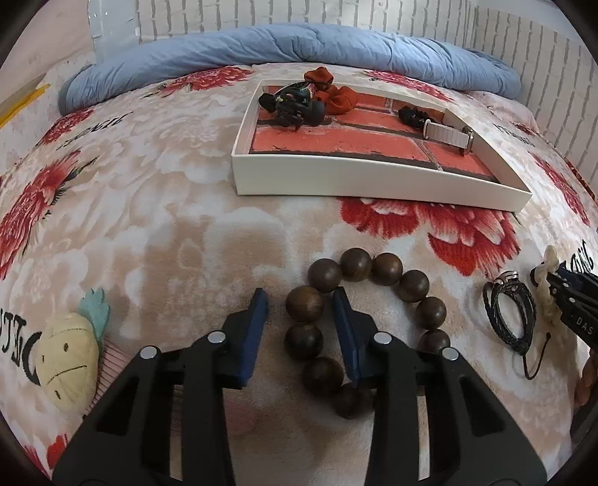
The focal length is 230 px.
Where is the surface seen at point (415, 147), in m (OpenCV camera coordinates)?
(0.142, -0.111, 0.242)

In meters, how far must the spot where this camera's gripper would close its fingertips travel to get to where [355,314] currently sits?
0.045

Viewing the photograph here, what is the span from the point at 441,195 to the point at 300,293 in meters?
0.148

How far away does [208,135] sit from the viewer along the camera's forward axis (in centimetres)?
22.9

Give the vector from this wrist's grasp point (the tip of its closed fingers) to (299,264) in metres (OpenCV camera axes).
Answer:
(0.001, -0.019, 0.007)

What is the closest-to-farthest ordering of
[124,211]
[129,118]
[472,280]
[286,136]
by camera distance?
[472,280] → [124,211] → [286,136] → [129,118]

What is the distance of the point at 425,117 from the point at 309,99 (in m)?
0.201

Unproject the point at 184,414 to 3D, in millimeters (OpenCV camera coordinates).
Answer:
(-30, 47, 42)

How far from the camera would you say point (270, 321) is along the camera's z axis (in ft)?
0.377

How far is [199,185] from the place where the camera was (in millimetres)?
174

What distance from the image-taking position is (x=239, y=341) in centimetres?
7.7

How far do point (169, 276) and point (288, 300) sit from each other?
0.075m

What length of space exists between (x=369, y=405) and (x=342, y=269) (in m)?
0.074

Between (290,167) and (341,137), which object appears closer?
(290,167)

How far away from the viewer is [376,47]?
0.543m

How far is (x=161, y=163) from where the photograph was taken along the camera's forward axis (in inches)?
7.69

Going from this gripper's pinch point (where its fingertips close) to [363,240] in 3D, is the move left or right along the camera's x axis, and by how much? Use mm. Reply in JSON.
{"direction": "right", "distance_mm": 43}

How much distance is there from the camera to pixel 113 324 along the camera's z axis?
100 millimetres

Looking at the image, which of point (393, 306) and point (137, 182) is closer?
point (393, 306)

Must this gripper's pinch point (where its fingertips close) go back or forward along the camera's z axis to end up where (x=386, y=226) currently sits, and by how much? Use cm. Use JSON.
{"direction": "forward", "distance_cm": 3.0}

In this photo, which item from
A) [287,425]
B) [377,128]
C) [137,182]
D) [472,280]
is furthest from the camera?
[377,128]

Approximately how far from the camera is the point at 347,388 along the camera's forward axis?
0.087 metres

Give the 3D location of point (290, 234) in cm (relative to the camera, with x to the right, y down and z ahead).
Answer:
(-0.5, -0.3, 15.1)

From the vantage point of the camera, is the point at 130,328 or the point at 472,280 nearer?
the point at 130,328

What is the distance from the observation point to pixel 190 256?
0.441ft

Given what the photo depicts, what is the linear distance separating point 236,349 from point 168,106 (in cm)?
42.8

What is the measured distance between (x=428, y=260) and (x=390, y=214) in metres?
0.047
